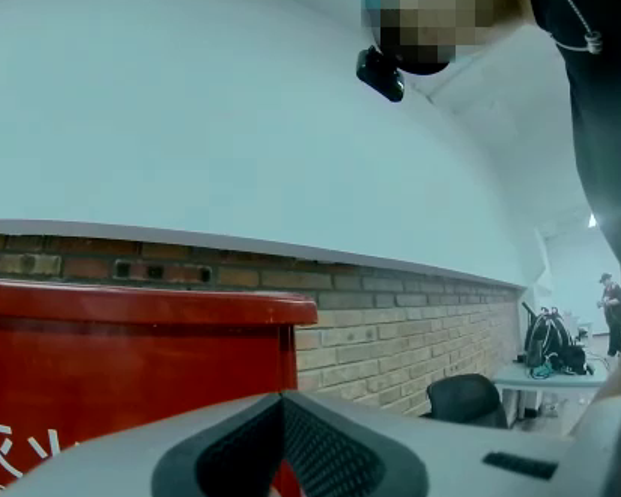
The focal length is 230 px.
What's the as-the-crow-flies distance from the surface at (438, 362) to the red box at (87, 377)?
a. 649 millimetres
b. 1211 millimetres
b. 1211 millimetres
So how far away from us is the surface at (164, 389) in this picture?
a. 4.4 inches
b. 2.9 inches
a. 4.4 inches
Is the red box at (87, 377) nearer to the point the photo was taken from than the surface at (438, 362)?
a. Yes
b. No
a. Yes
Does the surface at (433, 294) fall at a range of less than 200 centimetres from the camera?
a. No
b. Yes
b. Yes
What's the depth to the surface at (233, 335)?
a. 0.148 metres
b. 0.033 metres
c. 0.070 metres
a. 0.148 metres
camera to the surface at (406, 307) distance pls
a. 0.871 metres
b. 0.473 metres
a. 0.871 metres
